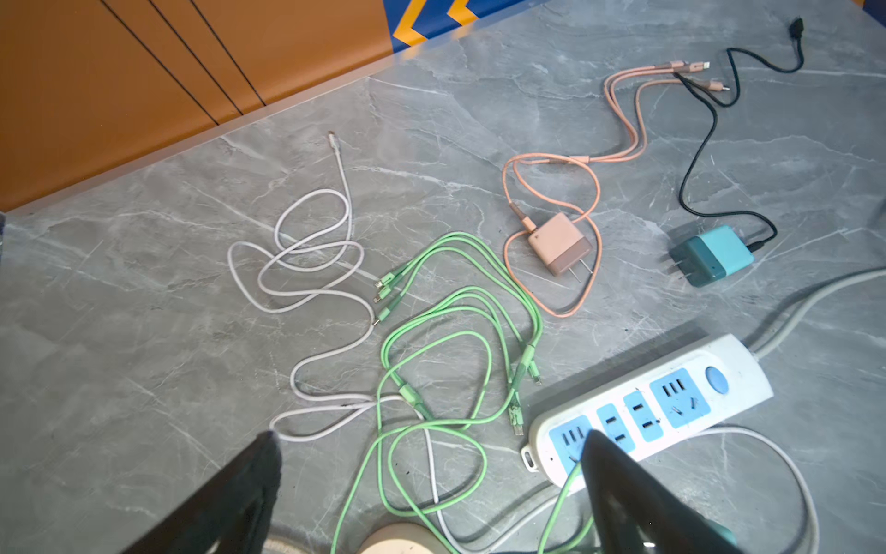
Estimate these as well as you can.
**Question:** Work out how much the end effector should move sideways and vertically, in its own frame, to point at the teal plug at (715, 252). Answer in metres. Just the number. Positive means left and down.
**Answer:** (-0.255, 0.025)

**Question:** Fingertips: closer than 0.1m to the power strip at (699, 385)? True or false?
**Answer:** false

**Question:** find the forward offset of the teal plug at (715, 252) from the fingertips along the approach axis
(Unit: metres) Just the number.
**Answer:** 0.195

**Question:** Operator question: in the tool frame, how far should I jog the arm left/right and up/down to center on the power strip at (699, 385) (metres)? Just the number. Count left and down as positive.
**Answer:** (-0.214, 0.101)

